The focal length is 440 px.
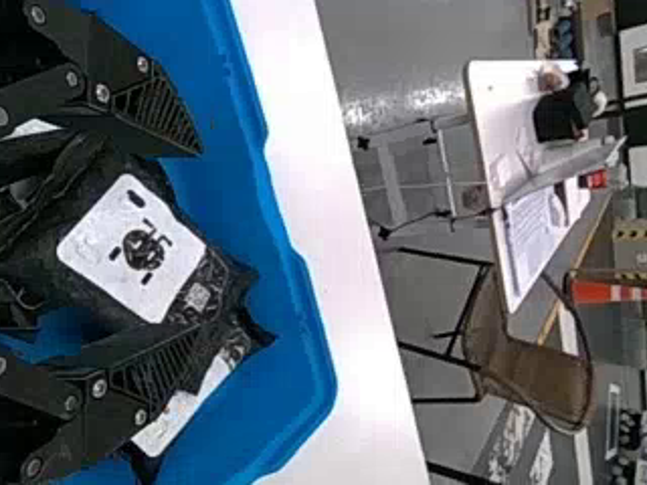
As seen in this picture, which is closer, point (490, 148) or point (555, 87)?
point (490, 148)

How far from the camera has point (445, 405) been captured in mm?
2334

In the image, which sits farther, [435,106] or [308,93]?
[435,106]

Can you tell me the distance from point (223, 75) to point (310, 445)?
0.333 m

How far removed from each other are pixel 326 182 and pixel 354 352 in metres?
0.185

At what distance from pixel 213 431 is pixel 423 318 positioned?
1.939 m

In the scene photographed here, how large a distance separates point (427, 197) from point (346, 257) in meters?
1.841

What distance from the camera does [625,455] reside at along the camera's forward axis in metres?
6.703

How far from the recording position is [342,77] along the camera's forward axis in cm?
179.3

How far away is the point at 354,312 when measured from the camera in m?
0.476

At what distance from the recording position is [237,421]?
1.033 ft

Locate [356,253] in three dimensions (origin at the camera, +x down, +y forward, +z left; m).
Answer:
(0.012, 0.482, -0.037)

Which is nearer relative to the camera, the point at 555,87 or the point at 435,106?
the point at 555,87

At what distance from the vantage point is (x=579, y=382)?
1.634 m

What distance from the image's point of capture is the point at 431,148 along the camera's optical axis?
7.513 feet

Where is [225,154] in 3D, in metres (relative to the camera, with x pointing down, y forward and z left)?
(-0.058, 0.293, 0.064)

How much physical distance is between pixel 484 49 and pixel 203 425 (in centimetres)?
327.2

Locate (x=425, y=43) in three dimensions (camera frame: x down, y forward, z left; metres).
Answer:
(-1.081, 2.330, -0.555)

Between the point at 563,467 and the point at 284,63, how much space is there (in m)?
5.047

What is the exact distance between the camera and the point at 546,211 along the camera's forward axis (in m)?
1.279

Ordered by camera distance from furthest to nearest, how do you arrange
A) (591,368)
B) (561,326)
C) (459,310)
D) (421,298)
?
1. (561,326)
2. (459,310)
3. (421,298)
4. (591,368)

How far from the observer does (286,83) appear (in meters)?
0.411

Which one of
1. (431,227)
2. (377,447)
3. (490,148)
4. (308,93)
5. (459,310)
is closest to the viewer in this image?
(308,93)
